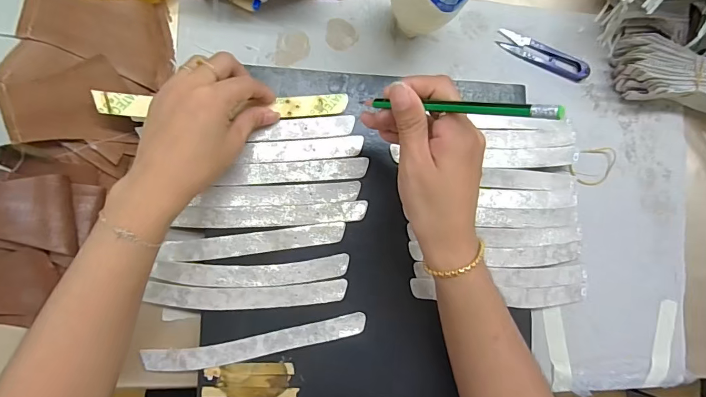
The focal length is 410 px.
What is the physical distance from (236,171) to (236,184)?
1.2 cm

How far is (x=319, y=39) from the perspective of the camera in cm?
39.9

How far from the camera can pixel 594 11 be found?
43.5 cm

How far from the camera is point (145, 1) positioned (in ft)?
1.23

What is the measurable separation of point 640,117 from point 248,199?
16.63 inches

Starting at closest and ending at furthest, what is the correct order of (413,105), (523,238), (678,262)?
(413,105) → (523,238) → (678,262)

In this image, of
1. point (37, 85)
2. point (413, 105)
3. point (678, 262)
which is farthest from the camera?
point (678, 262)

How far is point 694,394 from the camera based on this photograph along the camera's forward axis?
45.21 inches

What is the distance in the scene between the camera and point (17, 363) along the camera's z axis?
27.4 centimetres

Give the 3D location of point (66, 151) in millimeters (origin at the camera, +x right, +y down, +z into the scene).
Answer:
(-249, -41, 352)

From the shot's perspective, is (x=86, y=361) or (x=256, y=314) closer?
(x=86, y=361)

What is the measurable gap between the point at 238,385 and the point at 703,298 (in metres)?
0.50

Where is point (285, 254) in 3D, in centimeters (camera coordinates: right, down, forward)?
(-6.0, 5.0, 36.4)

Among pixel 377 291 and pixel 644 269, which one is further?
pixel 644 269

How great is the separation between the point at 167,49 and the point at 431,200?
0.29 meters

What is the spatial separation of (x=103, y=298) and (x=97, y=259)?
0.03 metres

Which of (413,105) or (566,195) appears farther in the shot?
(566,195)

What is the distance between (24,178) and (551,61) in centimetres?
51.4

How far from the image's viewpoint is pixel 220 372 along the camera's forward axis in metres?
0.35

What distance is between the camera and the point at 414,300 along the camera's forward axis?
0.38 m

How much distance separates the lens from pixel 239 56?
15.32 inches

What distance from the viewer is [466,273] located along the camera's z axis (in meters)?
0.28

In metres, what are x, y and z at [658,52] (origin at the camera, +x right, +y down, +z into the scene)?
(0.302, -0.144, 0.400)
